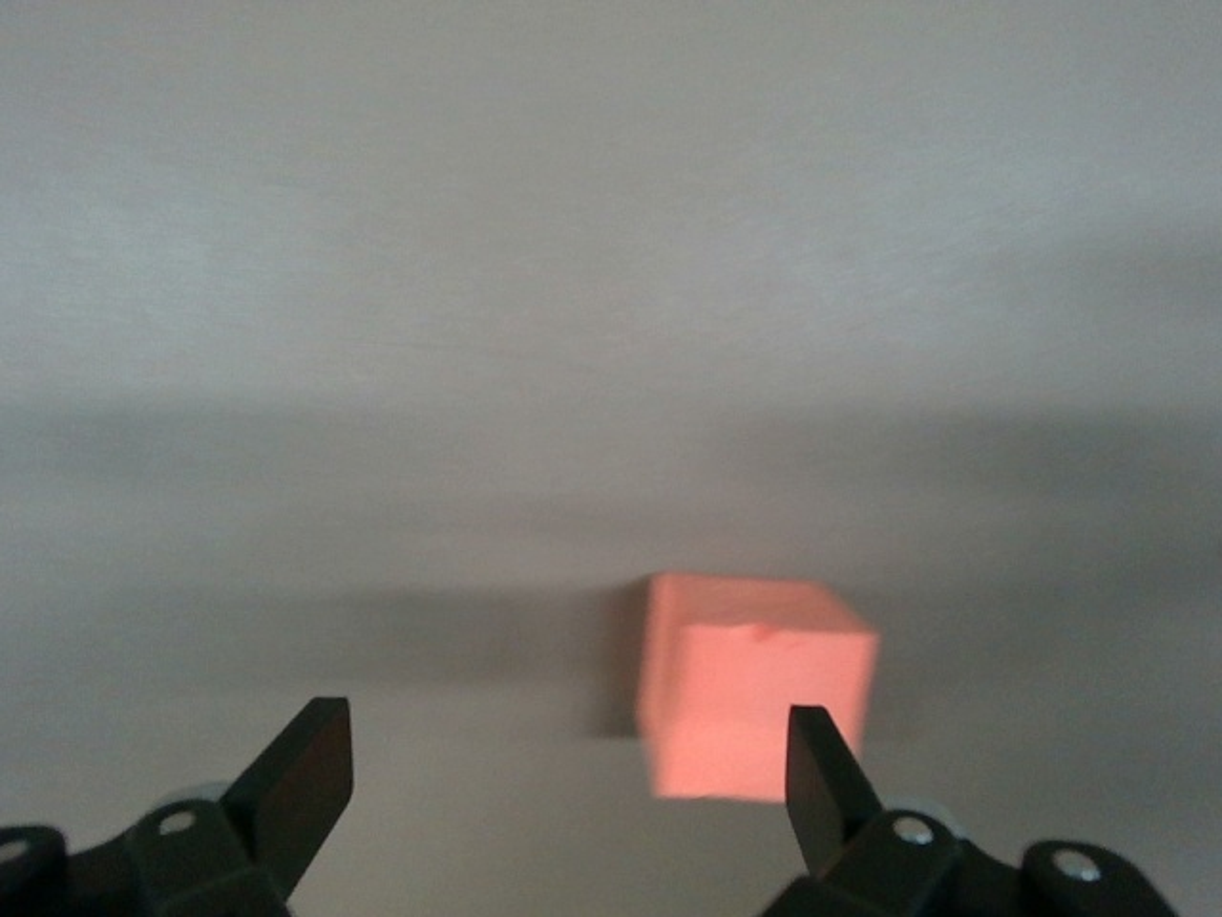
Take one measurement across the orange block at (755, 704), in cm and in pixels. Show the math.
True size ≈ 7.4 cm
Edges: (749, 799), (763, 582)
Size in the image = √((763 - 749)² + (799 - 582)²) = 217 px
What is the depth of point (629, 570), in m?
0.282
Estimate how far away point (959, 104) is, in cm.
26.3
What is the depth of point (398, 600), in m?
0.280
